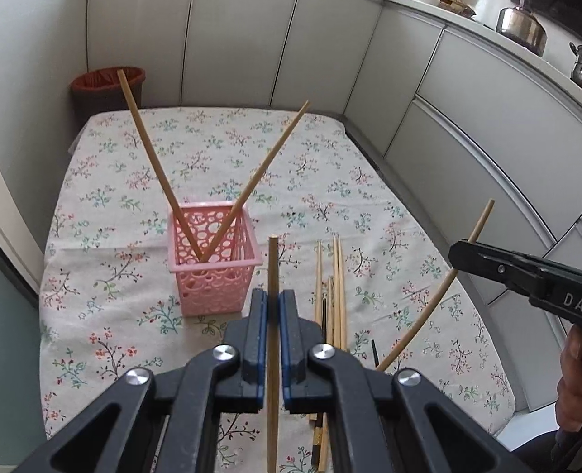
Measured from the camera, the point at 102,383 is 19.8 centimeters away.
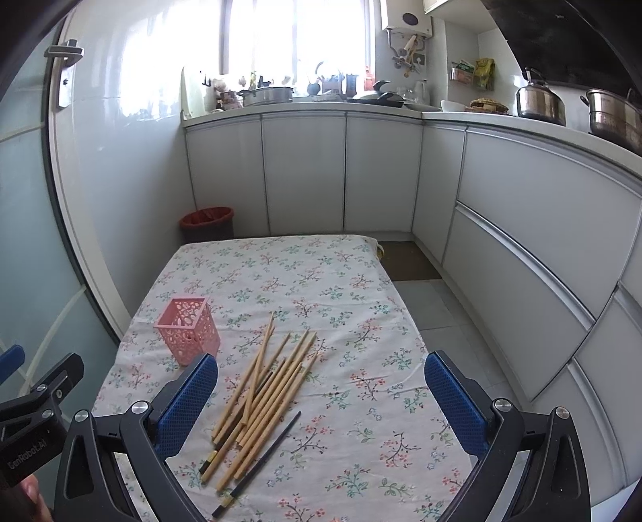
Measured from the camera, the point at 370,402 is 30.8 centimeters away.
